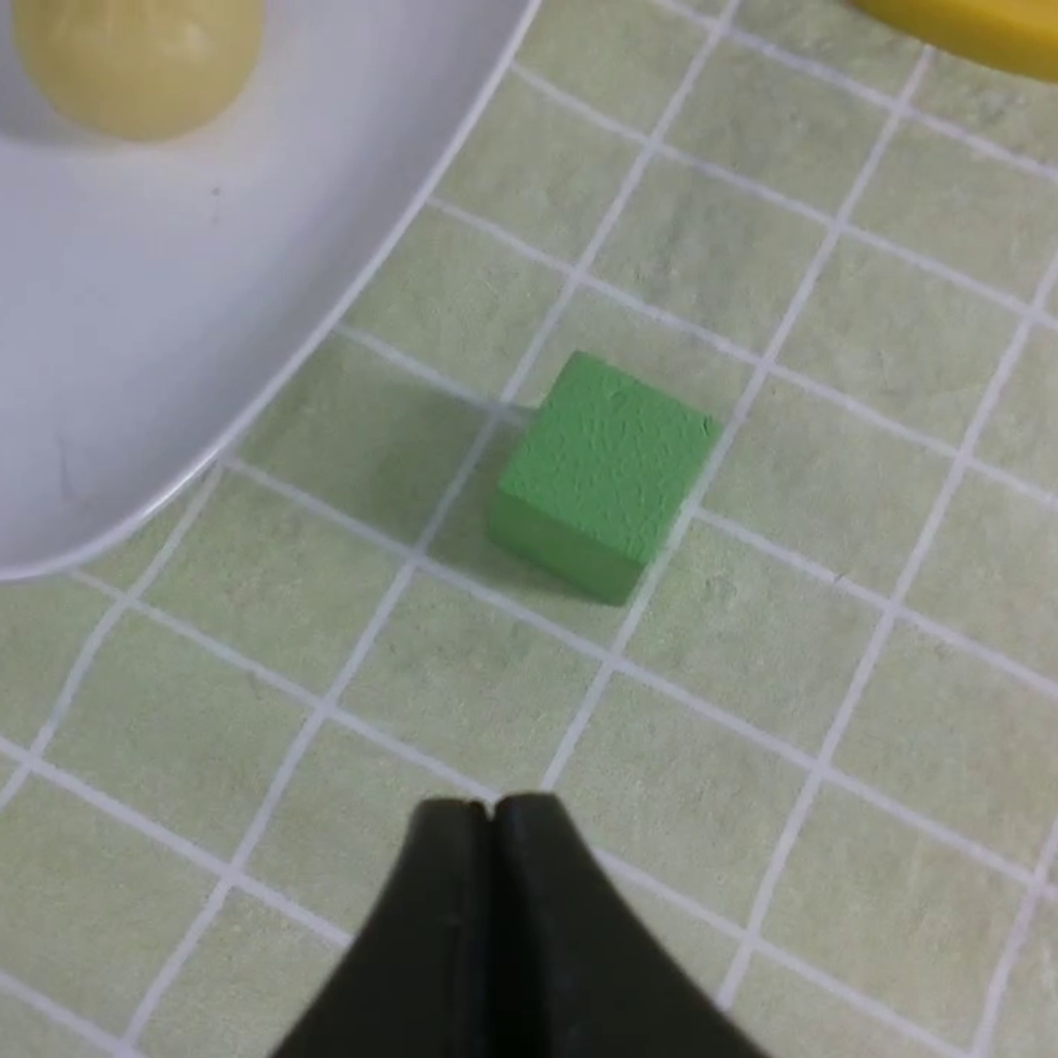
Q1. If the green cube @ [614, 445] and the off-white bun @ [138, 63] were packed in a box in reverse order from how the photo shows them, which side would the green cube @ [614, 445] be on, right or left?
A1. left

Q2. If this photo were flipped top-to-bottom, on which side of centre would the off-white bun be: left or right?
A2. left

